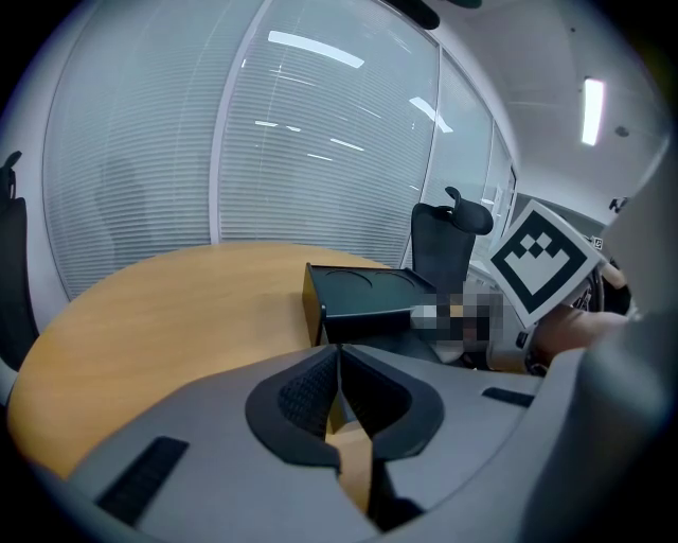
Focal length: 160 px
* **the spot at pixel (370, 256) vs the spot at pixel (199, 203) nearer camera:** the spot at pixel (199, 203)
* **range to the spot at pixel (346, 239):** 79.1 cm
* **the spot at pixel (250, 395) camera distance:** 5.0 cm
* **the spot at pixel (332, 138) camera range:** 54.8 cm
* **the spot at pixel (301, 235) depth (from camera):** 68.0 cm
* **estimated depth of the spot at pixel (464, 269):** 72.4 cm
